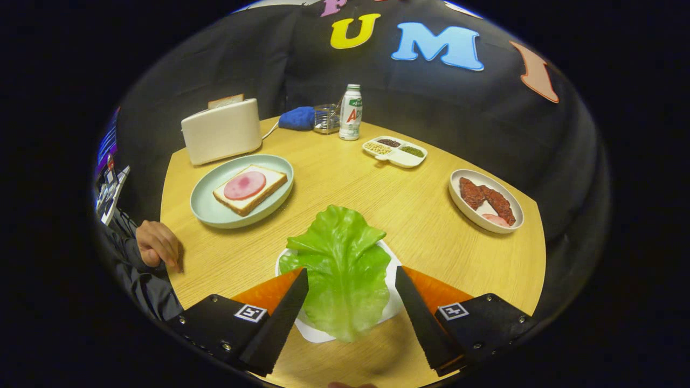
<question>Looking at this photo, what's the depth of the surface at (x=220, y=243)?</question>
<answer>18.8 cm</answer>
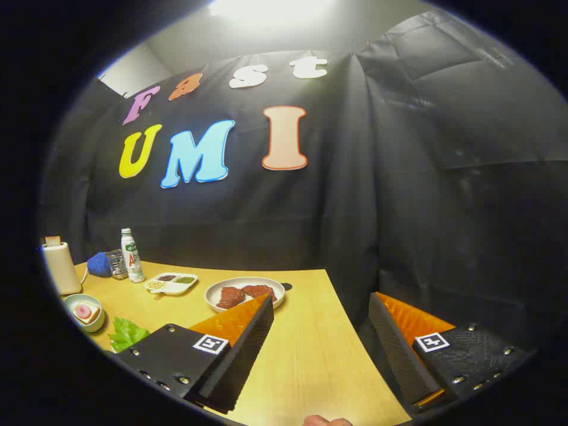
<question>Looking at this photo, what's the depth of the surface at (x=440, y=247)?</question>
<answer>40.5 cm</answer>
